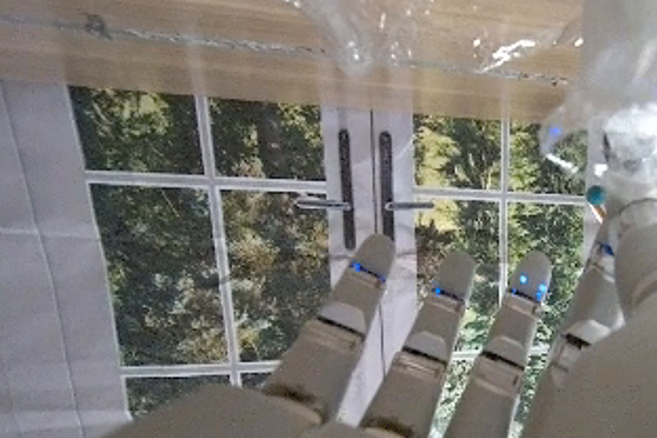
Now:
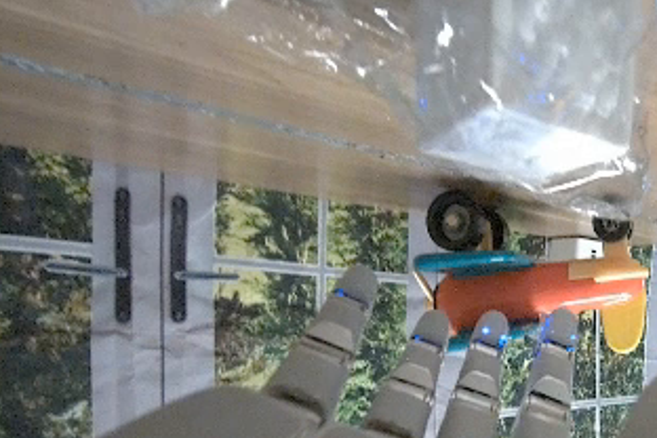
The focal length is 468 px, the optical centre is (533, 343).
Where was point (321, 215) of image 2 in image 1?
[503, 139]
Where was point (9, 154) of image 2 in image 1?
[267, 109]
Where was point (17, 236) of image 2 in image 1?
[278, 179]
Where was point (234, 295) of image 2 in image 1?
[431, 223]
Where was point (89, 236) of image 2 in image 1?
[323, 175]
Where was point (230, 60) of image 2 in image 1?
[398, 16]
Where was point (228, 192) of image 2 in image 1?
[423, 124]
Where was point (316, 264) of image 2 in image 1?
[499, 189]
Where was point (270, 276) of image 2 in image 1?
[459, 204]
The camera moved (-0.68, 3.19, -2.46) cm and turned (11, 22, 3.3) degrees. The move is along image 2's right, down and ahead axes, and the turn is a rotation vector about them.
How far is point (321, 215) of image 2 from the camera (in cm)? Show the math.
Same point in image 1: (503, 139)
Lens distortion: small, but non-square pixels can throw off triangulation
Depth ≈ 59.6 cm
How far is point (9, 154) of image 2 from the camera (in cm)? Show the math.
Same point in image 1: (267, 109)
Lens distortion: small, but non-square pixels can throw off triangulation
Depth ≈ 42.5 cm
